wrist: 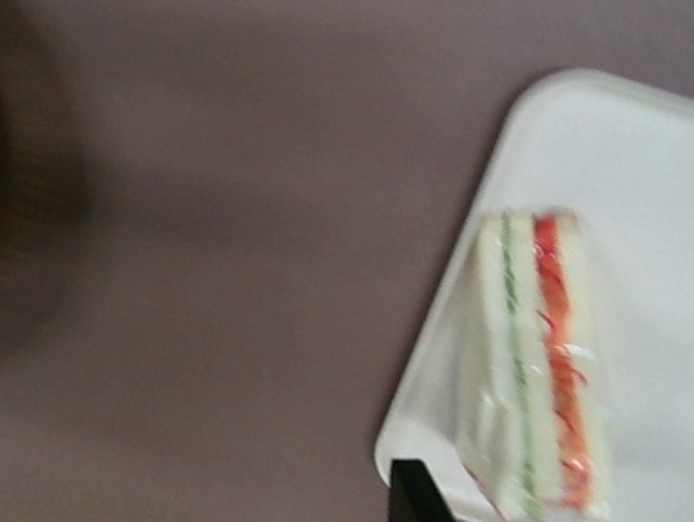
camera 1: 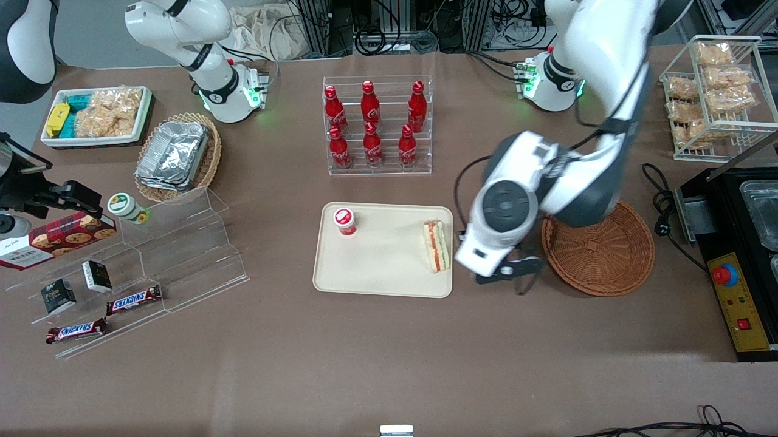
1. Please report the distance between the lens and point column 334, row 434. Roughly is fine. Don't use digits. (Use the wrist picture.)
forty-three centimetres
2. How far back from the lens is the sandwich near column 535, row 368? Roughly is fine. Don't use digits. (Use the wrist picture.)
thirty-nine centimetres
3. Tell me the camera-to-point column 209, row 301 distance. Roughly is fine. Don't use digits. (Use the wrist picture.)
forty-one centimetres
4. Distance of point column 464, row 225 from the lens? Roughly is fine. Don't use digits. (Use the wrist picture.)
thirty-eight centimetres
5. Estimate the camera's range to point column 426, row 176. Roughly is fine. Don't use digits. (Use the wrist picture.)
thirty-seven centimetres
